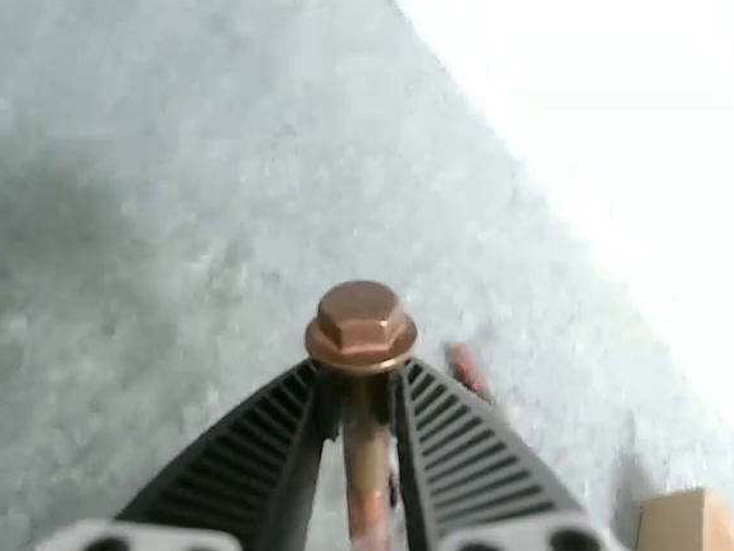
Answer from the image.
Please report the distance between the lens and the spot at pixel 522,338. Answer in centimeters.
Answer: Its depth is about 34.3cm.
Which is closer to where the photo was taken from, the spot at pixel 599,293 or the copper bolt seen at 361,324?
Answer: The copper bolt seen at 361,324.
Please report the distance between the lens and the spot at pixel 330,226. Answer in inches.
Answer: Around 10.2in.
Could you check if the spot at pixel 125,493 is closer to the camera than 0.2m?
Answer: Yes
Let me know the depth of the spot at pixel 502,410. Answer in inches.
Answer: The camera is 11.8in from the spot at pixel 502,410.
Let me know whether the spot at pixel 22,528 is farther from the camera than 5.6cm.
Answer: Yes
